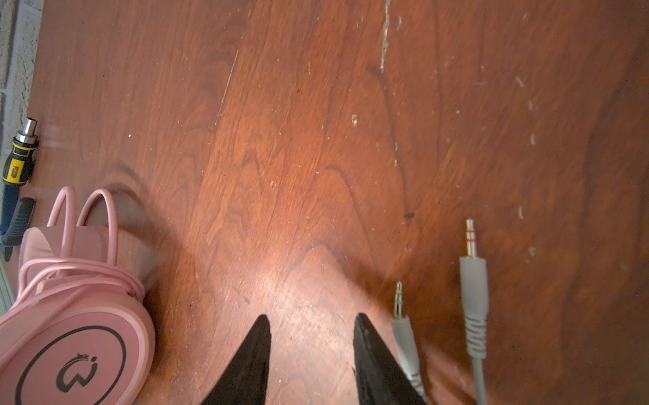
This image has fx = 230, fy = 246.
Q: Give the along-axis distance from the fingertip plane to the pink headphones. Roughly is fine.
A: 37 mm
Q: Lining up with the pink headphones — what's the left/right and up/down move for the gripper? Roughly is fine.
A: Left: 158 mm, then down: 66 mm
